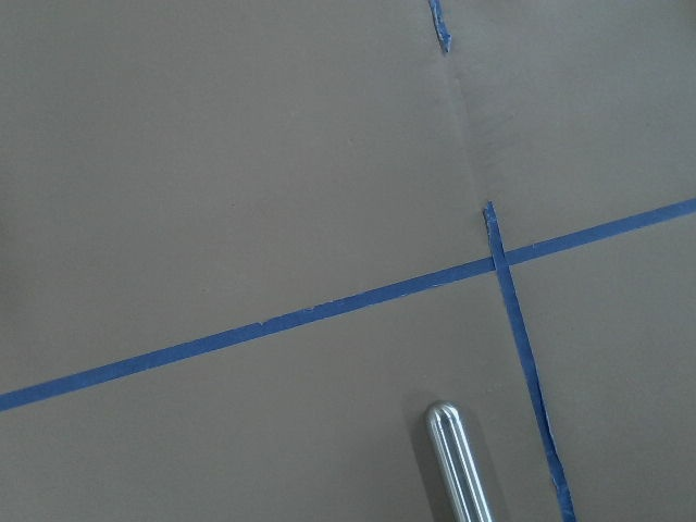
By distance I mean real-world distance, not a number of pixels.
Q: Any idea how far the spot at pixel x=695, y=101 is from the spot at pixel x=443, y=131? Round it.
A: 0.19 m
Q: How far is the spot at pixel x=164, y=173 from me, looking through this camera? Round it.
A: 0.32 m
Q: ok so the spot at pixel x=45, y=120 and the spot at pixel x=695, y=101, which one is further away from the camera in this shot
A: The spot at pixel x=695, y=101
